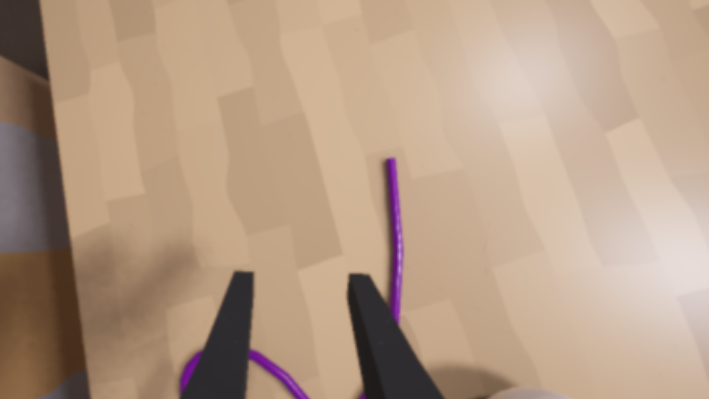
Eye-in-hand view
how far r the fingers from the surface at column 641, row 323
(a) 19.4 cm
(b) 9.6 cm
a
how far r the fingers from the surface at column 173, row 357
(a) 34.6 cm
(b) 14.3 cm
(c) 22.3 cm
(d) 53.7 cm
b
